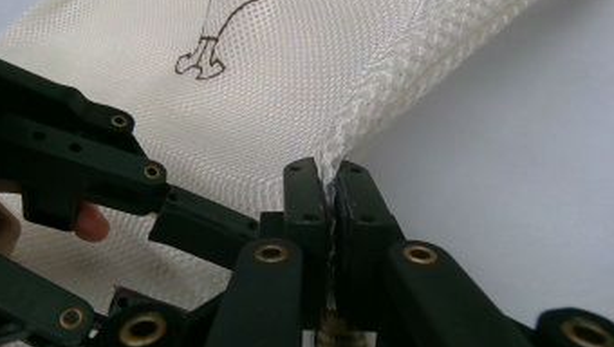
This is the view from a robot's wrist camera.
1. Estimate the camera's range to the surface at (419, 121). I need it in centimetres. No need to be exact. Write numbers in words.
Nineteen centimetres.
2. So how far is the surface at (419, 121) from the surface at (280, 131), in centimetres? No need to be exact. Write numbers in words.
Seven centimetres.
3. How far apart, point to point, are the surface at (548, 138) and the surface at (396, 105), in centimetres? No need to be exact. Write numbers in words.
Ten centimetres.
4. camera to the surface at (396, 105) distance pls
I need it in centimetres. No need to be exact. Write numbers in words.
Twelve centimetres.
